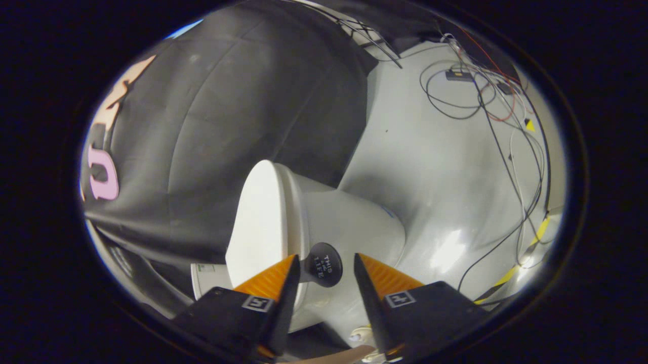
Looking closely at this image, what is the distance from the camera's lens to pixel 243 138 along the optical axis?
0.364 m

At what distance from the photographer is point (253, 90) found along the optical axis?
304 millimetres

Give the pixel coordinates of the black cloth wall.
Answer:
(228,126)

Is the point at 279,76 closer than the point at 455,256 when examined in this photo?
No

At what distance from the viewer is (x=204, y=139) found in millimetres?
316

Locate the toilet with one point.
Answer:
[349,227]

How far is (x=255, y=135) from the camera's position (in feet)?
1.224

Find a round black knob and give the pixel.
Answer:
(324,264)

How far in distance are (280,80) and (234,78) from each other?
4.94 inches

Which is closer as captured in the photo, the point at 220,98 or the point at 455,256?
the point at 455,256

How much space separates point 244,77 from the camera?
0.890 ft

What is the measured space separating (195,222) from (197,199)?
0.119 meters

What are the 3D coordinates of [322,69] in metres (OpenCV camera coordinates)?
(-0.017, -0.380, 0.346)

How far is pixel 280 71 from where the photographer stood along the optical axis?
11.94 inches

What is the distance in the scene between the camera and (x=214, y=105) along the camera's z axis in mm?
279

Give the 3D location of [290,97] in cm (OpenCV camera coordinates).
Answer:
(-9.8, -26.3, 35.4)

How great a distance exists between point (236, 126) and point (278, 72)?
7.77 inches

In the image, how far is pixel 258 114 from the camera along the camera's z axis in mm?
345

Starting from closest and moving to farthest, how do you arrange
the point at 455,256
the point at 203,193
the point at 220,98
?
the point at 455,256
the point at 220,98
the point at 203,193

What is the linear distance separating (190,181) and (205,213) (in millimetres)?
142
